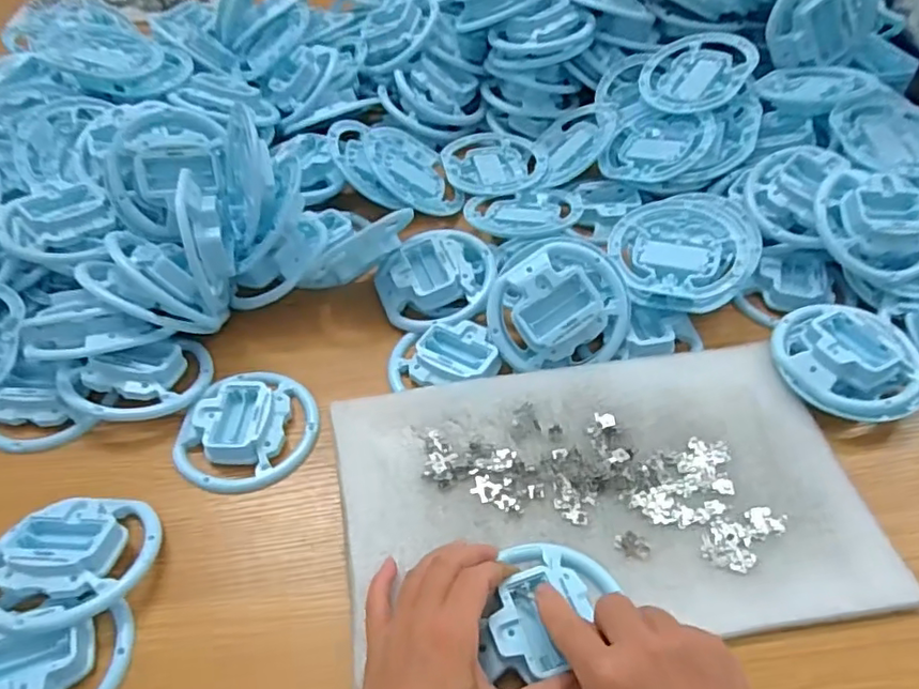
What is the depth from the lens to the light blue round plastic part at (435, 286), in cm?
54.2
